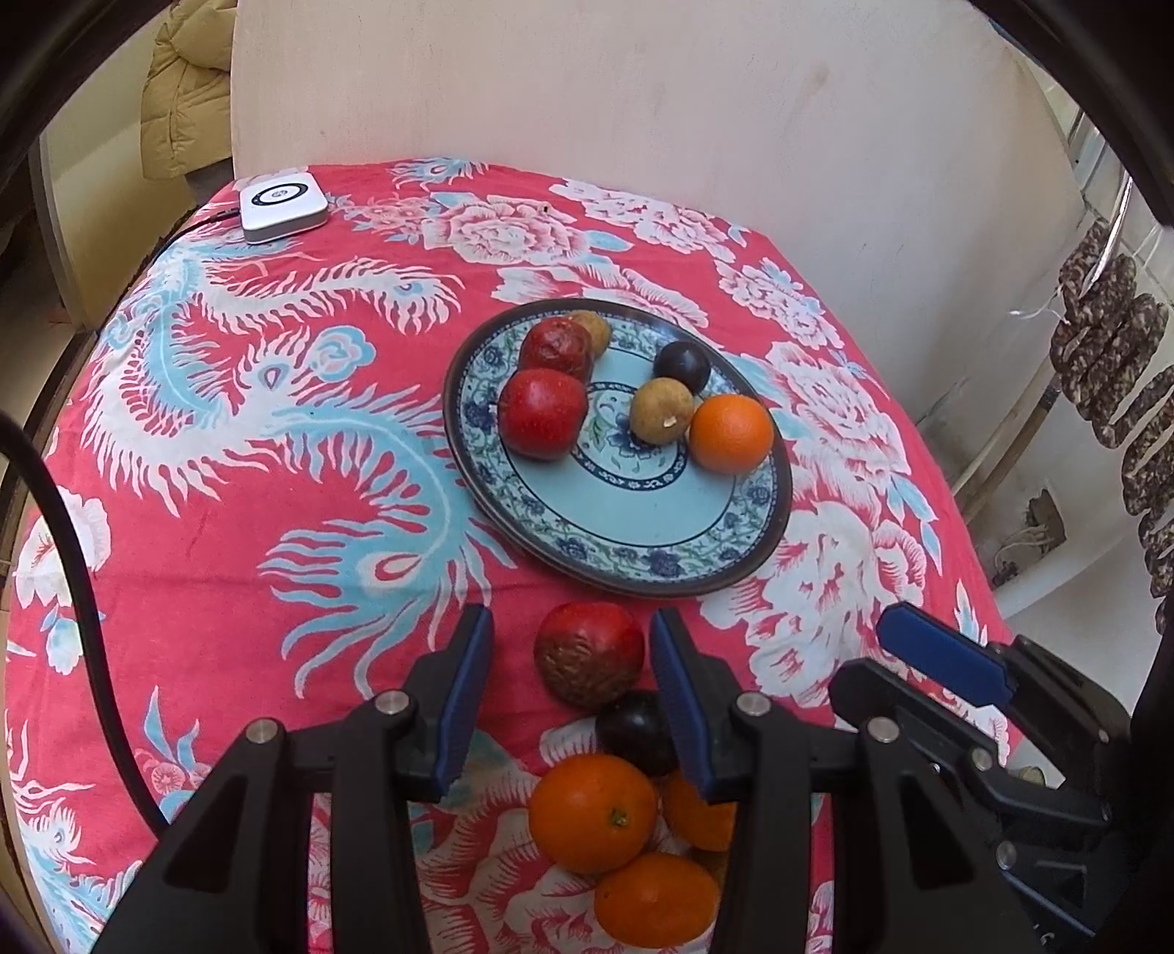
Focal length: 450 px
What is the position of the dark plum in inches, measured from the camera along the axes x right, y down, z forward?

(0.7, 2.3, 4.3)

